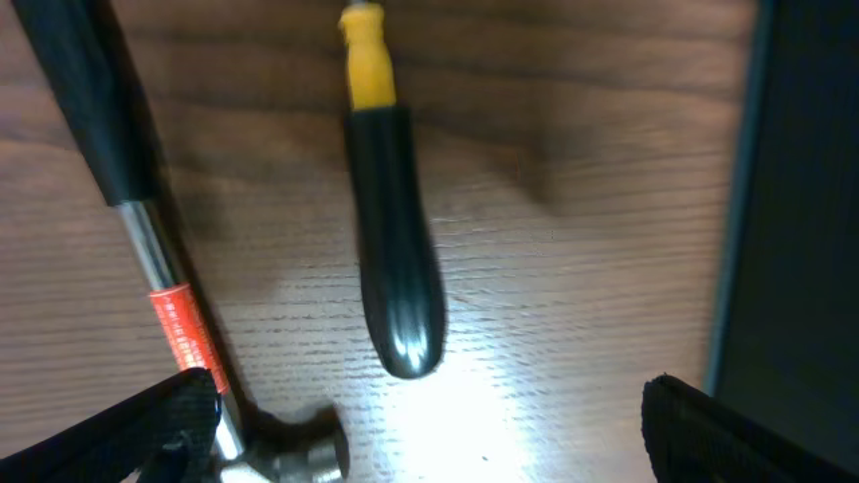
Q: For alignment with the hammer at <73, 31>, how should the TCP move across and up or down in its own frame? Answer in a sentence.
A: The alignment correction needed for the hammer at <73, 31> in gripper coordinates is 85mm to the left and 72mm up.
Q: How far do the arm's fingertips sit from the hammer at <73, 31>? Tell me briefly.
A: Straight-line range from the fingertips to the hammer at <73, 31>: 120mm.
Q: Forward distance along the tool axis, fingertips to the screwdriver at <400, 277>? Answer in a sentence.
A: The remaining forward travel before the fingers are even with the screwdriver at <400, 277> is 30mm.
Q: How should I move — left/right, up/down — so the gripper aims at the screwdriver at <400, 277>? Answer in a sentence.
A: In the plane perpendicular to the gripper's axis, the tool must move to align with the screwdriver at <400, 277> by 8mm to the left and 13mm up.
